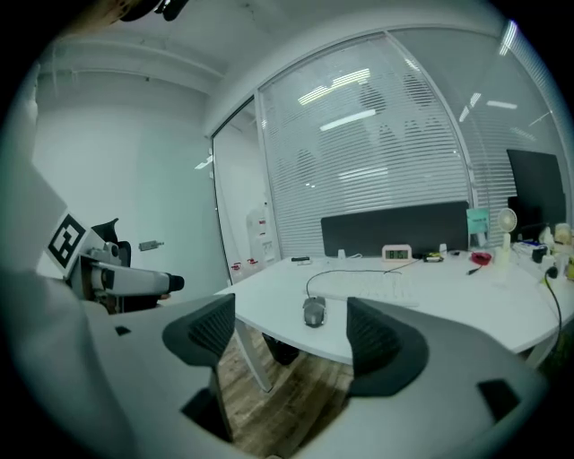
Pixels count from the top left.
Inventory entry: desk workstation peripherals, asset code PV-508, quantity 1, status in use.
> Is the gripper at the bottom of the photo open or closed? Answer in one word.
Open
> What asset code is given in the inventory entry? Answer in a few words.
PV-508
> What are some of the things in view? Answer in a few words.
Desk, mouse, keyboard, monitors, small fan, window blinds
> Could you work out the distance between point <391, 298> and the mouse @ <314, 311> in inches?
About 8.6 inches.
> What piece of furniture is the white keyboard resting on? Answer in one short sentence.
The white keyboard is on the white desk.
